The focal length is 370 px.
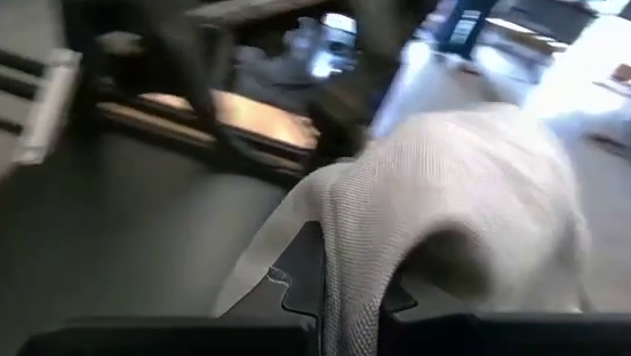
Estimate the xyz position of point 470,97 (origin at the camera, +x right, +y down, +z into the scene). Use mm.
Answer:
(1270, -658, 3111)

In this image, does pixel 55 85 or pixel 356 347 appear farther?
pixel 55 85

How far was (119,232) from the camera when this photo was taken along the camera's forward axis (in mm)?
418

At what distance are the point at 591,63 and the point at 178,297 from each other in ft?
17.116

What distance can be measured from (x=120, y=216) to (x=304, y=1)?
35.2 centimetres

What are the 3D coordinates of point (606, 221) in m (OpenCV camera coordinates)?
(1.811, 0.272, 2.387)

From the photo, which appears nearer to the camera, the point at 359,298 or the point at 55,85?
the point at 359,298

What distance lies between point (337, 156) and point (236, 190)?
0.151 metres

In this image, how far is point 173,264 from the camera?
16.15 inches

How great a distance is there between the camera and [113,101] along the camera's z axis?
1.801 ft

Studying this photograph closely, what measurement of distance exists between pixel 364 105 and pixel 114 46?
1.087ft

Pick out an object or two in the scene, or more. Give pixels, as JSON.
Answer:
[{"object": "light grey towel", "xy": [392, 213]}]

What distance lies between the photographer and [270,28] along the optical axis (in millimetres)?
215

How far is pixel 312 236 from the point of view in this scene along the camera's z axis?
0.093 meters

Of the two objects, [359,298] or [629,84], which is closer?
[359,298]

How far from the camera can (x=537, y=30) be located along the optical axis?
12.367 ft

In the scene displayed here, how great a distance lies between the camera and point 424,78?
122.51 inches

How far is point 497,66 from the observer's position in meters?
3.820
